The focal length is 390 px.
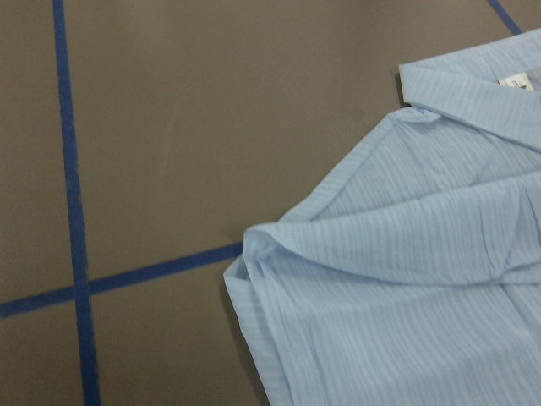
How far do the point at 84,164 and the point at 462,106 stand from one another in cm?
29.6

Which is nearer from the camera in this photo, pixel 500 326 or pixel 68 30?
pixel 500 326

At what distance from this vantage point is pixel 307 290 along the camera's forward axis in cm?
24.9

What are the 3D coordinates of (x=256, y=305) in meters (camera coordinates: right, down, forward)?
(-0.009, 0.062, 0.242)

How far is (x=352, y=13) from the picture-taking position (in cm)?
36.4

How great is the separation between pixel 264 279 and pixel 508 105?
244mm

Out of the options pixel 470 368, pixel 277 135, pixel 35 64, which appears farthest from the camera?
pixel 35 64

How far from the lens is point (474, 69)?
33.5cm

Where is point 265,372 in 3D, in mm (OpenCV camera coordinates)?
(-3, 98, 230)

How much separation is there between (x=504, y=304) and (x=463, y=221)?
0.189 ft

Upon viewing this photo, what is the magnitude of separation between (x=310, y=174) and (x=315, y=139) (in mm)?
31

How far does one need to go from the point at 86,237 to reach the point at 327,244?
6.39 inches

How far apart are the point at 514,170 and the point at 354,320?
0.555 ft

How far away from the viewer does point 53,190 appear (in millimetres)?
281

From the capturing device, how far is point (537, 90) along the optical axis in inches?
12.80

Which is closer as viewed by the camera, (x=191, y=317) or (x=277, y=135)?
(x=191, y=317)

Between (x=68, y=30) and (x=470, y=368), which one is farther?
(x=68, y=30)

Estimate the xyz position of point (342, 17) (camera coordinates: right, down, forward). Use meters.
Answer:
(0.066, -0.173, 0.361)

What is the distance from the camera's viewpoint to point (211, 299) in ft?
0.821

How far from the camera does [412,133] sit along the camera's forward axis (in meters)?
0.305

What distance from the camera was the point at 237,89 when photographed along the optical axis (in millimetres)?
324

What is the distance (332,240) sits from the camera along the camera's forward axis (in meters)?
0.251

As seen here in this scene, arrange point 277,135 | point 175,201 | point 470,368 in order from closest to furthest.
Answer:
point 470,368 < point 175,201 < point 277,135
